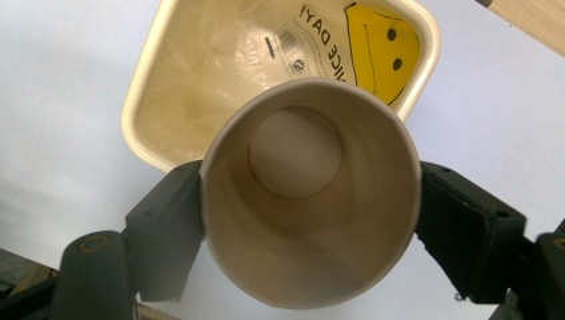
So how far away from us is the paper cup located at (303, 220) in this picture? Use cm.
About 16.5 cm
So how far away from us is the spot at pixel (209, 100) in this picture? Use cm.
About 30.2 cm
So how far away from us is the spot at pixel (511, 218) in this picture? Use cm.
About 6.5 cm
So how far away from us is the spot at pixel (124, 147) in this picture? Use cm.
About 32.1 cm
